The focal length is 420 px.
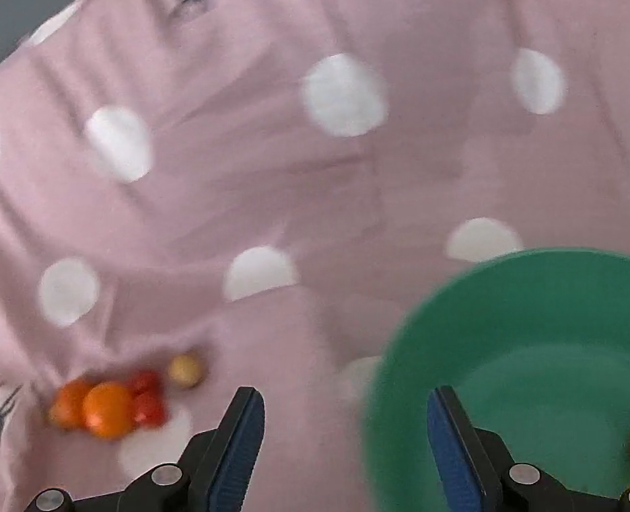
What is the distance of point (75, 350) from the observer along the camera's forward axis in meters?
0.331

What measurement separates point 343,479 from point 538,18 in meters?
0.444

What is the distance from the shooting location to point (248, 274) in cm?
38.4

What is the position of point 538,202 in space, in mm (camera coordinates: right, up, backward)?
(205, 53, -342)

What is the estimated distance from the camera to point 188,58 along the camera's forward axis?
0.307m

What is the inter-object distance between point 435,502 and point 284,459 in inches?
3.98

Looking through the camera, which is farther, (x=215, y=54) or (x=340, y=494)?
(x=215, y=54)

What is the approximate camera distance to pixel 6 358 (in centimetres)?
34.2

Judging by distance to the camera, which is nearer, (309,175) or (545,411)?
(545,411)

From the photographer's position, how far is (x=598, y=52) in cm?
30.1

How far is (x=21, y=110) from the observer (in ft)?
1.051

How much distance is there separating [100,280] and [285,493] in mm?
278

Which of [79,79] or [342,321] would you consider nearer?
[342,321]

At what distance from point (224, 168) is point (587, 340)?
0.308 metres

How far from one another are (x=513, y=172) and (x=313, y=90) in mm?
198

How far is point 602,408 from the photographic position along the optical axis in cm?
19.4

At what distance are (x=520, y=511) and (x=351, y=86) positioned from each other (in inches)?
12.67

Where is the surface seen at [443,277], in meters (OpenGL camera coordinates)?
(0.104, -0.017, -0.324)

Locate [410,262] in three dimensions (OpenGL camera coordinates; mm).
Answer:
(83, -5, -353)

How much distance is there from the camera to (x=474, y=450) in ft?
0.261

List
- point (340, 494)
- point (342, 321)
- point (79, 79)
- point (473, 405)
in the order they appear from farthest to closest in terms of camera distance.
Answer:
point (79, 79), point (342, 321), point (473, 405), point (340, 494)

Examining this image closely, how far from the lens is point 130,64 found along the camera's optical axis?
1.015ft

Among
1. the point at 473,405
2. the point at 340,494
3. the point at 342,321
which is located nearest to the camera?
the point at 340,494
